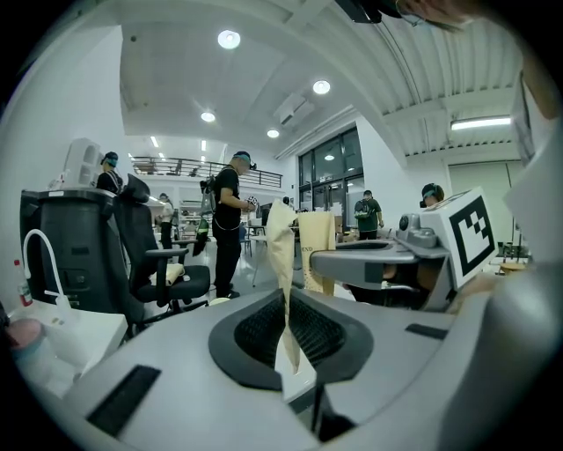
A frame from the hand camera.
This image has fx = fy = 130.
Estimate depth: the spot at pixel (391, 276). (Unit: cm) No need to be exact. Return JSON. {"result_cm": 10}
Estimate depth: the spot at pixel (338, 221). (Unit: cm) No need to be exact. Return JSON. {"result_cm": 501}
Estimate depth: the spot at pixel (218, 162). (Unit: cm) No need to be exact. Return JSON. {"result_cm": 630}
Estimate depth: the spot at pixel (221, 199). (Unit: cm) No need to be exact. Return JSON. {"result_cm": 119}
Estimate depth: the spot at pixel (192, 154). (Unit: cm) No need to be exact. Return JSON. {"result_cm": 532}
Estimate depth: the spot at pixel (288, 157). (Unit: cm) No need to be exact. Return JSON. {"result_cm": 705}
